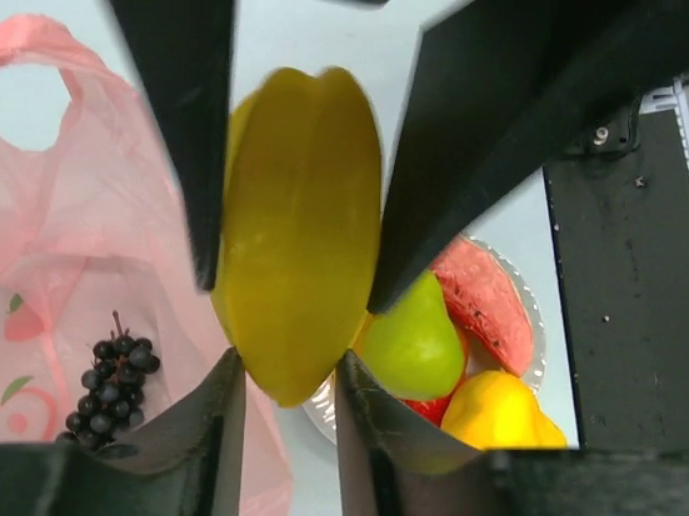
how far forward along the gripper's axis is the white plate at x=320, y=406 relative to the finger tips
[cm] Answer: Around 10.6 cm
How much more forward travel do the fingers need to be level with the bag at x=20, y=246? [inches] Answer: Around 8.3 in
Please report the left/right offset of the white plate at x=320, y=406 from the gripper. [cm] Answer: Right: 2.0 cm
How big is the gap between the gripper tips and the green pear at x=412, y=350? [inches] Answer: Around 7.2 in
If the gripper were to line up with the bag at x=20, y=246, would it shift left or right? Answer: Left
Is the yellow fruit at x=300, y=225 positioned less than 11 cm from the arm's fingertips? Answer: Yes
